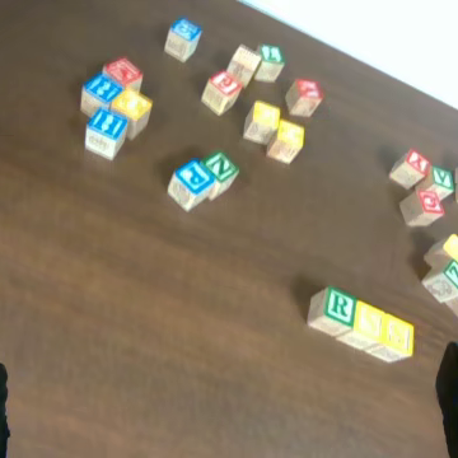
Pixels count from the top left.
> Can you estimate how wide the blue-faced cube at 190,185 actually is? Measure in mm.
About 44 millimetres.
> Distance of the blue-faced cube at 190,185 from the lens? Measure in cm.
Roughly 38.1 centimetres from the viewpoint.
